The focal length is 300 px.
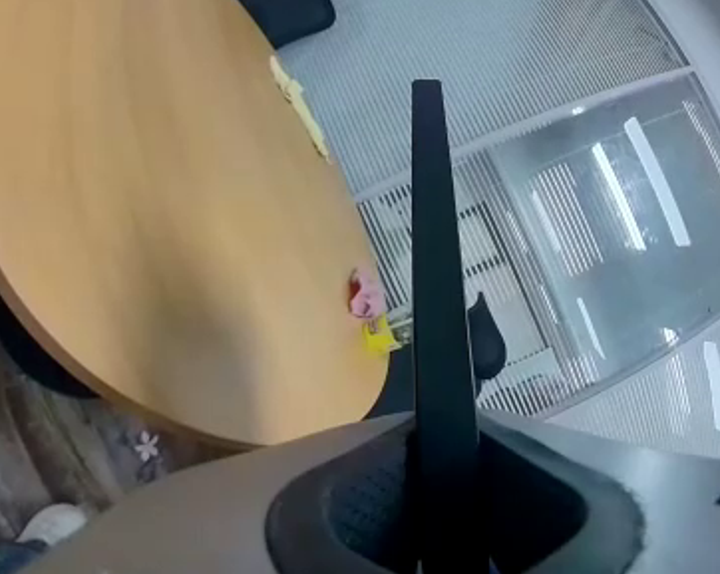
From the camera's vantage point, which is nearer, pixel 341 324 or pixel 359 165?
pixel 341 324

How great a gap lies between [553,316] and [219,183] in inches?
43.48

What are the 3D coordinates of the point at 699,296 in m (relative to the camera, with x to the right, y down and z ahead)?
(1.382, 0.078, 0.746)

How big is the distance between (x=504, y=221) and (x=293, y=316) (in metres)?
0.883

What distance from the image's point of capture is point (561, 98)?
839mm

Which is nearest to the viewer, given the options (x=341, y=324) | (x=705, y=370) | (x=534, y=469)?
(x=534, y=469)

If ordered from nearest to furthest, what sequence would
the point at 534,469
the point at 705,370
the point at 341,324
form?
the point at 534,469, the point at 341,324, the point at 705,370

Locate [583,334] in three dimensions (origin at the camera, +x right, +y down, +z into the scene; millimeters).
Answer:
(838, 203, 933)

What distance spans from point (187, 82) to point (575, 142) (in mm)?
1204

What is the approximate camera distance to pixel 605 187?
849 mm

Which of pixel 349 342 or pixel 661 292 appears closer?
pixel 349 342

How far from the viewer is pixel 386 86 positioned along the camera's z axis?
3.381 feet

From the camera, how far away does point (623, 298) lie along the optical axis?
2.850ft

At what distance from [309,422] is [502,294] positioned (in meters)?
0.895

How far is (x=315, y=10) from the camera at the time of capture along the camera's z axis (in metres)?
0.968

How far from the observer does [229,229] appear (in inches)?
14.01

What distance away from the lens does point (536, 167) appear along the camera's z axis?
0.926 meters

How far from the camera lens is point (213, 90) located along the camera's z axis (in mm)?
408

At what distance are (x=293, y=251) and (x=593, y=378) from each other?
1.186 meters

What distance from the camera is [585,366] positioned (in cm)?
94.0

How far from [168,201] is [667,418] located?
172.4 cm

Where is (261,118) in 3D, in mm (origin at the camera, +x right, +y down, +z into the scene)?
(-205, -321, 545)

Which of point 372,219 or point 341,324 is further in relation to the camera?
point 372,219
